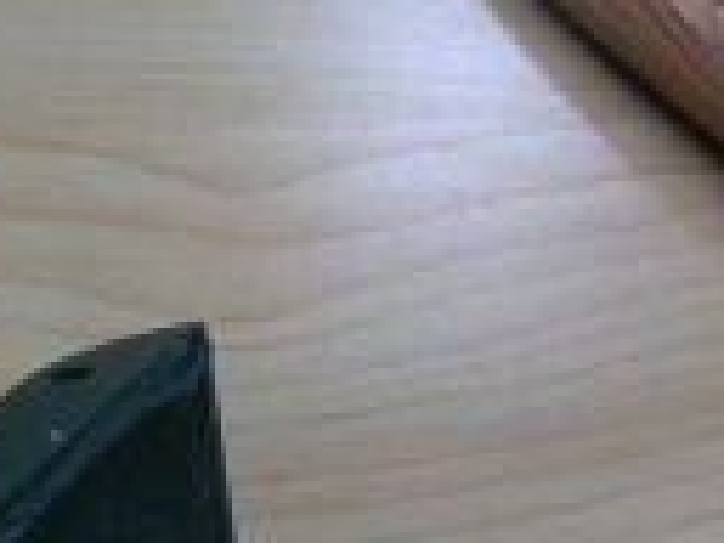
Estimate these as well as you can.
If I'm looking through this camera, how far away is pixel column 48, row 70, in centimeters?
19.4 centimeters

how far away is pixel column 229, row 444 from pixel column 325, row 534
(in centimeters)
1.6 centimeters

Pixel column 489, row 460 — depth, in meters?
0.146 meters

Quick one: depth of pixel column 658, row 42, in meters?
0.194 meters

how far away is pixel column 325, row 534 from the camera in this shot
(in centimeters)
13.7 centimeters

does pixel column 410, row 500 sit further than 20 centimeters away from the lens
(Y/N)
N

